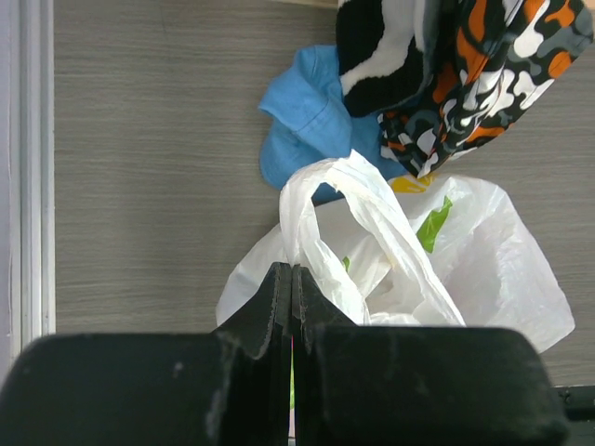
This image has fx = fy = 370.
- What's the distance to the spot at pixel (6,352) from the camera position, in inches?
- 15.2 inches
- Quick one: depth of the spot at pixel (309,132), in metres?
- 0.289 metres
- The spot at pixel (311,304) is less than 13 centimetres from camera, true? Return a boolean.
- True
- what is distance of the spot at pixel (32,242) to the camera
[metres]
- 0.387 metres
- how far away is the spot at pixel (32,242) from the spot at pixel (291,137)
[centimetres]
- 30.1 centimetres
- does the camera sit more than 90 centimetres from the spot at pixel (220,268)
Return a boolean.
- False
